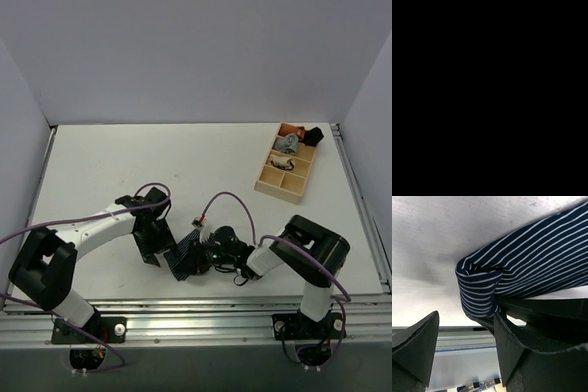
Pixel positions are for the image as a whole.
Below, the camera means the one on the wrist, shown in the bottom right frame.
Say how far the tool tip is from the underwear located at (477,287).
Looks like 26 mm.

